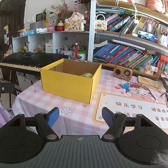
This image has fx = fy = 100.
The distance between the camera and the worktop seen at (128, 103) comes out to 41.2 cm.
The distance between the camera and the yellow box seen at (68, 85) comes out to 37.9 cm.
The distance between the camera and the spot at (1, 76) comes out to 187.5 cm.
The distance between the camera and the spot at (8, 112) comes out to 77.9 cm.
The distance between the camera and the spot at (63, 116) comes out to 32.4 cm.
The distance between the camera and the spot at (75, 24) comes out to 69.9 cm.
